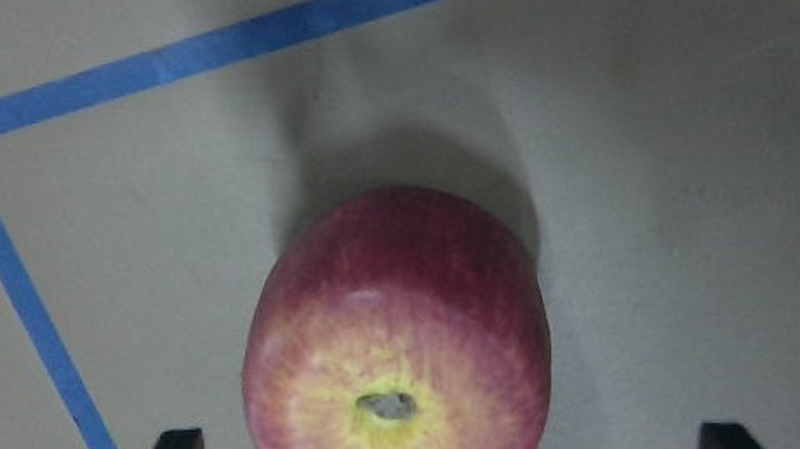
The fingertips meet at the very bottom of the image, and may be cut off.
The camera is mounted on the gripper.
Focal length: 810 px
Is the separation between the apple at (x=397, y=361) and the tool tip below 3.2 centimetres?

Yes.

